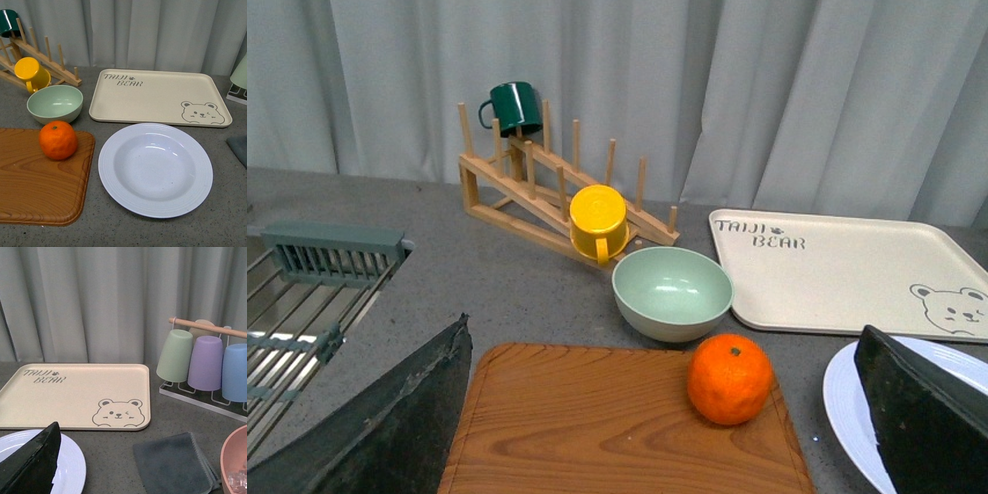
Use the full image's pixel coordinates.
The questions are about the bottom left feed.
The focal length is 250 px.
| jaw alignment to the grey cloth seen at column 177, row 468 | Right by 6 cm; down by 29 cm |
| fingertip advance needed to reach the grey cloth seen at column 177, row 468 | 21 cm |
